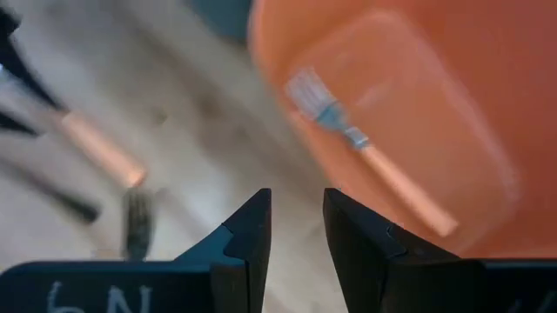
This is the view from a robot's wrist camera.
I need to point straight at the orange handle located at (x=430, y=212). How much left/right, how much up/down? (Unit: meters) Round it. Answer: right by 0.13 / down by 0.09
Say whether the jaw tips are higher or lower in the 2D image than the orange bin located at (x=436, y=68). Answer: lower
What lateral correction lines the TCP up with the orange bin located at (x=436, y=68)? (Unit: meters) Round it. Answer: right by 0.14
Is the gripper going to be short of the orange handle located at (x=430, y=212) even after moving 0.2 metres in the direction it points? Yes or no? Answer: no
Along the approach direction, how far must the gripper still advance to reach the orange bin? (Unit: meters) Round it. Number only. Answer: 0.19
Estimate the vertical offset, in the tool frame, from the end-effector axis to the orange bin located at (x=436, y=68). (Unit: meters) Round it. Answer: up by 0.04
